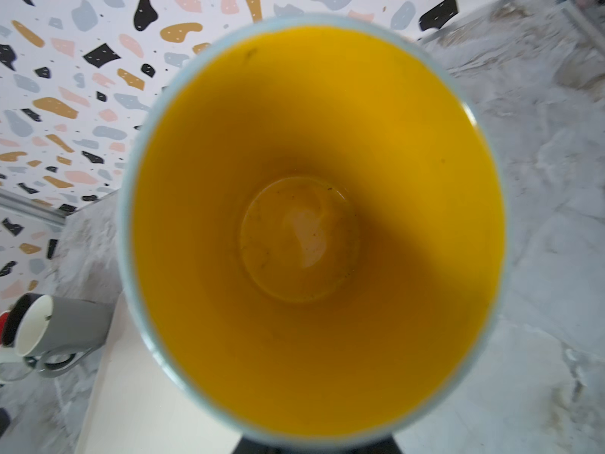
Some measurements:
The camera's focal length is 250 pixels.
Judging by eye, the spot at <596, 203> is 9 inches from the camera.
The range from the camera to the spot at <135, 401> is 15 inches.
Given the spot at <572, 156> and the spot at <346, 413>, the farther one from the lens is the spot at <572, 156>.
Out of the spot at <526, 59> and the spot at <76, 165>, the one further from the camera is the spot at <76, 165>.
The camera is separated from the spot at <106, 299> by 21 inches.
Measured point to point, the spot at <76, 165> and the spot at <135, 401> are 20 inches apart.
A straight line from the spot at <596, 203> to the spot at <526, 59> would be 8 inches long.
